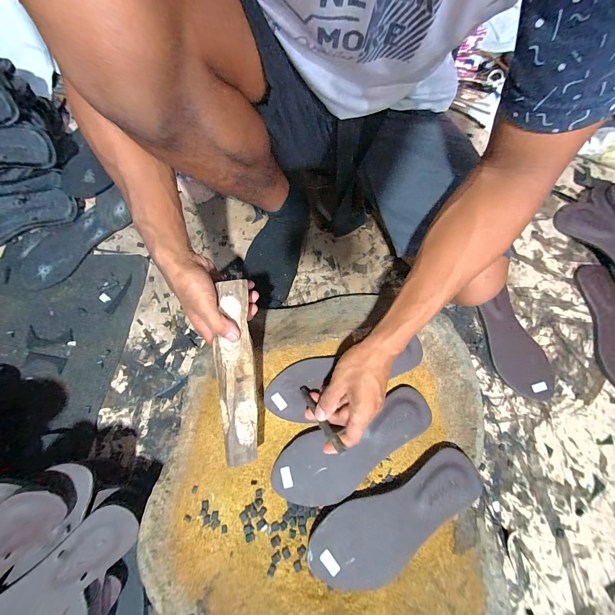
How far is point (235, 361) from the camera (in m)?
0.336
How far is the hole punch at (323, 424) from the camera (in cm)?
35.6
